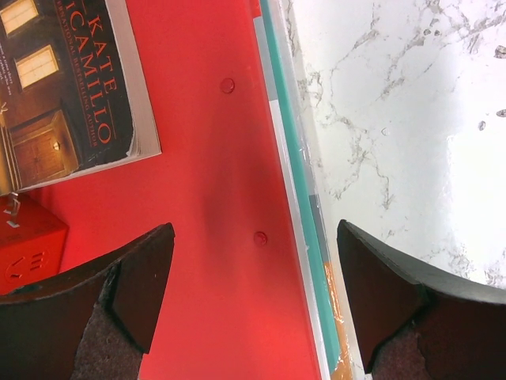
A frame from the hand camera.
To carry something from the red folder over to the book, which direction in the camera image does the arm travel, left or right?
left
Between the claim that the red folder is further left than the book and the claim that the book is further left than the red folder, which is mistaken, the second claim or the first claim?
the first claim
Suppose two grippers wait at opposite side edges of the image. Which one, left or right, has the longer reach to the red box located at 28,245?
right
